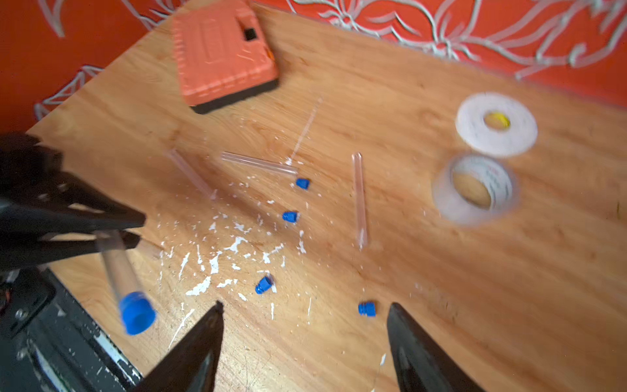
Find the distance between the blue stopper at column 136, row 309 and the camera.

14.5 centimeters from the camera.

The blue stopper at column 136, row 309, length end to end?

2.5 centimeters, roughly.

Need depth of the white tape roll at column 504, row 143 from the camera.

About 36.7 centimeters from the camera.

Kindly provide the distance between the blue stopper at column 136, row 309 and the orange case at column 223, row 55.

That's roughly 45.4 centimeters.

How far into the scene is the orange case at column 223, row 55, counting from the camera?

The camera is 44.9 centimeters from the orange case at column 223, row 55.

